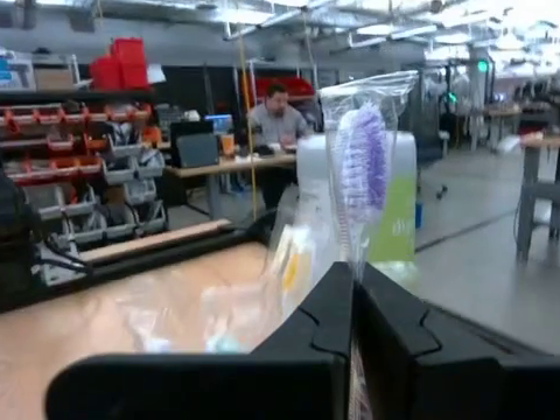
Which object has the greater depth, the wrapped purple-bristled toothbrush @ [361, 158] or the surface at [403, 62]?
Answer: the surface at [403, 62]
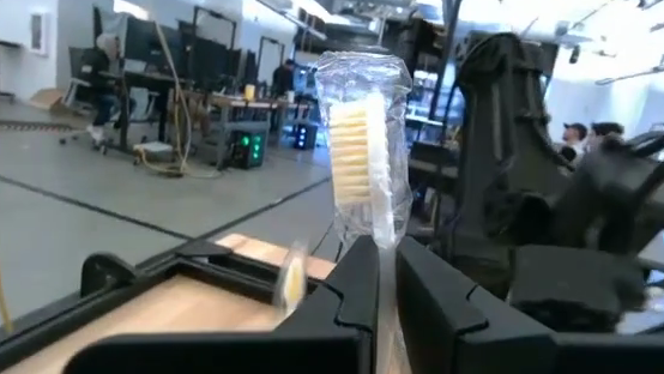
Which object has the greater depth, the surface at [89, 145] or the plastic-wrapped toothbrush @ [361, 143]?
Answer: the surface at [89, 145]
